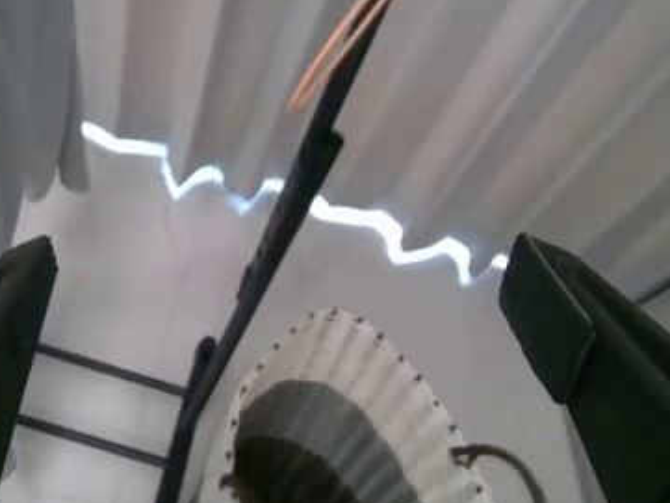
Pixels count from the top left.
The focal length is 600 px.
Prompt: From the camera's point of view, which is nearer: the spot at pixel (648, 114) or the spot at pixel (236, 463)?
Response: spot at pixel (236, 463)

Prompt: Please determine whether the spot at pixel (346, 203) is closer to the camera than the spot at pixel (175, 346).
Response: no

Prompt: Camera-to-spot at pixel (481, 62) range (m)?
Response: 1.23

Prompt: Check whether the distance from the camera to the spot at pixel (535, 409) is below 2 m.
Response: yes

